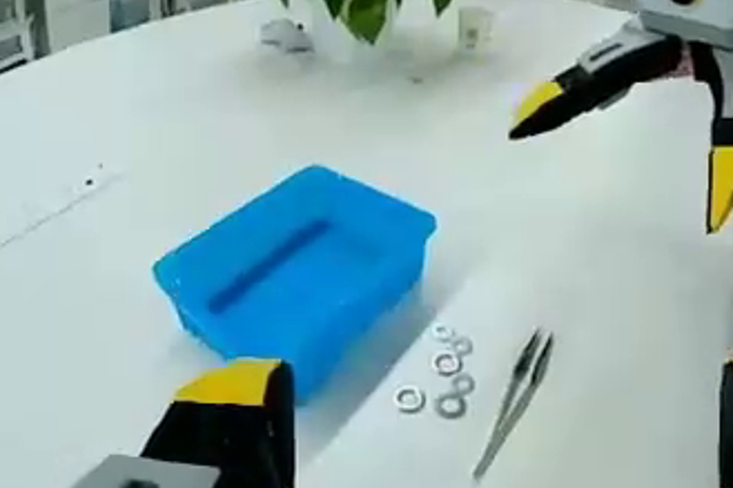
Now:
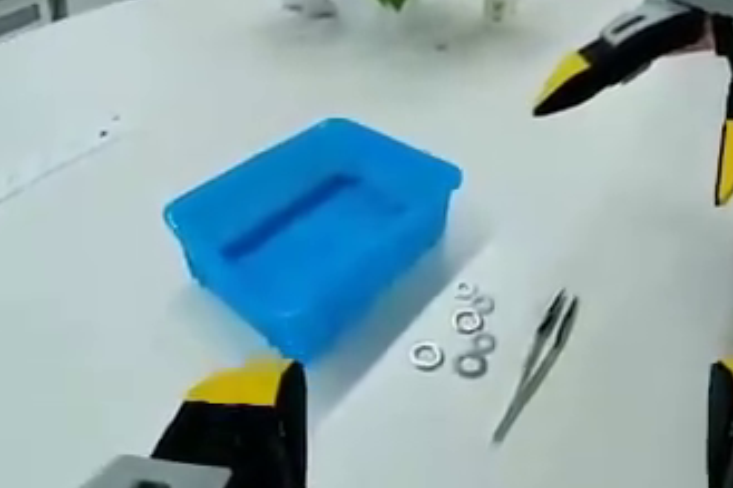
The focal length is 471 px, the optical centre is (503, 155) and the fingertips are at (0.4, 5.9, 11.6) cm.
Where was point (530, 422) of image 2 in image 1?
[509, 459]
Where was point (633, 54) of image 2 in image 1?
[611, 81]
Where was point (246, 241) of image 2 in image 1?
[231, 292]
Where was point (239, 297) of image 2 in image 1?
[227, 346]
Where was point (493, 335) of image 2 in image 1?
[471, 376]
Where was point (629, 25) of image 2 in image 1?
[605, 53]
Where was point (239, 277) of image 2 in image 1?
[226, 327]
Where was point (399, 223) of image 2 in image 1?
[378, 270]
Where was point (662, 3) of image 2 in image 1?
[639, 31]
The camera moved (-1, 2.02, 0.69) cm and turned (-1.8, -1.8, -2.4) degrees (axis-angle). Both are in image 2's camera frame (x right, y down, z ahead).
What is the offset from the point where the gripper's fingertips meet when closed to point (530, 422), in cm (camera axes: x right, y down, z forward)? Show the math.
Same point in image 1: (509, 459)
Lens distortion: too large to triangulate
Depth by eye ≈ 21.8 cm
Right of the camera ≈ 1.4 cm
Down from the camera ≈ 13.9 cm
From the fingertips = (right, down, depth) - fingertips = (1.4, 13.9, 21.8) - (0.4, 5.9, 11.6) = (1.0, 8.0, 10.2) cm
Would closing now pinch that exact spot? no
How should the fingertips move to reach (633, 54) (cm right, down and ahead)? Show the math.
Same point in image 1: (611, 81)
Lens distortion: too large to triangulate
Depth by eye ≈ 29.1 cm
Right of the camera ≈ 8.4 cm
Down from the camera ≈ -6.5 cm
From the fingertips = (right, down, depth) - fingertips = (8.4, -6.5, 29.1) - (0.4, 5.9, 11.6) = (8.0, -12.4, 17.5) cm
Would closing now pinch that exact spot? no
